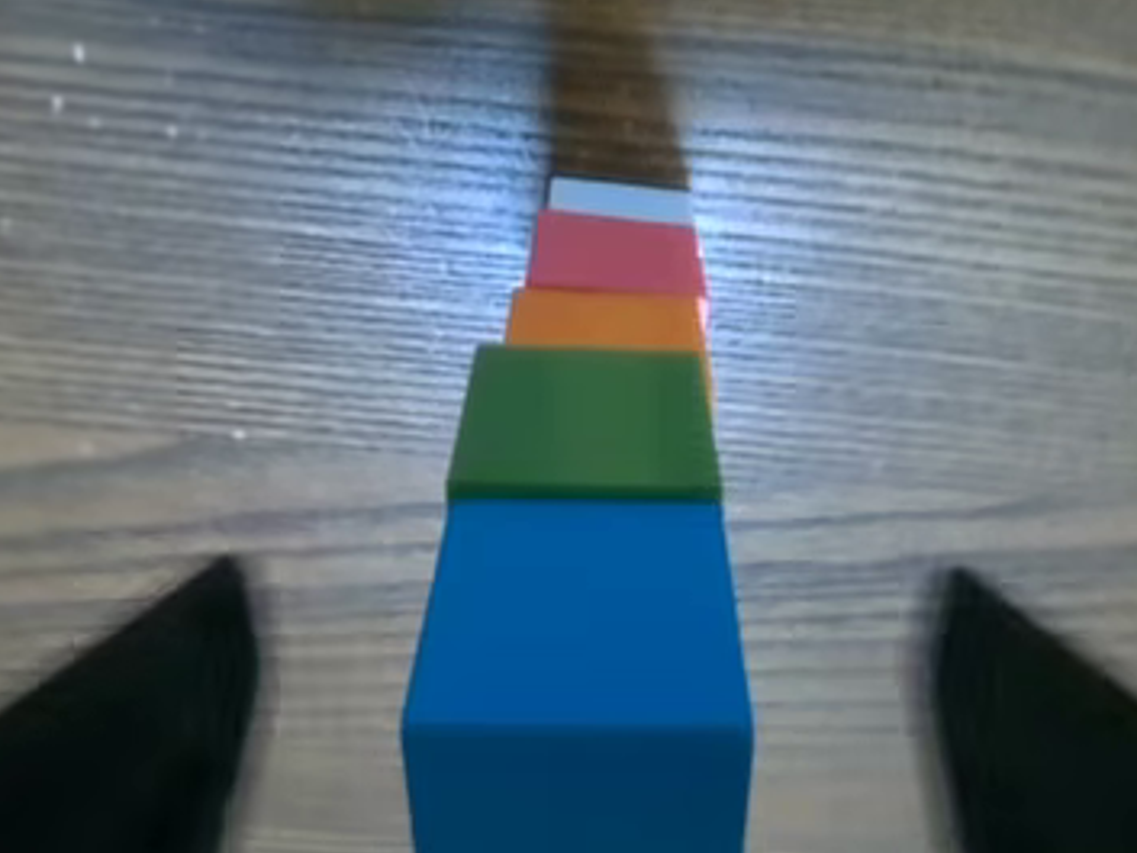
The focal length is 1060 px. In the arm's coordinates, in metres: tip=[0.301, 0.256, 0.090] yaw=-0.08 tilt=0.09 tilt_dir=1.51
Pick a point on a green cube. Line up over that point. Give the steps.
Green cube: pixel (584, 420)
Spot straight below the gripper: (587, 620)
Gap right in the image: about -0.001 m
Gap up in the image: about 0.011 m
Image right, in the arm's axes = (cos(yaw), sin(yaw)) = (cos(-0.08), sin(-0.08)) = (0.997, -0.080)
Image up, in the arm's axes = (-sin(yaw), cos(yaw)) = (0.080, 0.997)
Move = gap right * image right + gap up * image up = -0.001 * (0.997, -0.080) + 0.011 * (0.080, 0.997) = (0.000, 0.011) m
Target = tip + move = (0.301, 0.256) + (0.000, 0.011) = (0.301, 0.267) m
Distance to move = sqrt(0.000^2 + 0.011^2) = 0.011 m
Lined up to begin with (within 0.02 m)? 0.011 < 0.02, so yes
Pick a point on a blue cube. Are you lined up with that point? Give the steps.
Blue cube: pixel (542, 655)
Spot straight below the gripper: (587, 620)
Gap right in the image: about -0.003 m
Gap up in the image: about 0.006 m, ignoring height (the point only appears below the landing spot because of the viewpoint)
Image right, in the arm's axes = (cos(yaw), sin(yaw)) = (cos(-0.08), sin(-0.08)) = (0.997, -0.080)
Image up, in the arm's axes = (-sin(yaw), cos(yaw)) = (0.080, 0.997)
Move = gap right * image right + gap up * image up = -0.003 * (0.997, -0.080) + 0.006 * (0.080, 0.997) = (-0.003, 0.006) m
Target = tip + move = (0.301, 0.256) + (-0.003, 0.006) = (0.298, 0.262) m
Distance to move = sqrt((-0.003)^2 + 0.006^2) = 0.007 m
Lined up (within 0.02 m)? 0.007 < 0.02, so yes
